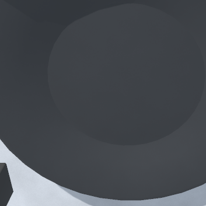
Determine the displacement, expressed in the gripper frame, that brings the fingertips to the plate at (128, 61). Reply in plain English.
Move 0.5 cm to the right, 1.9 cm up and 8.0 cm forward.
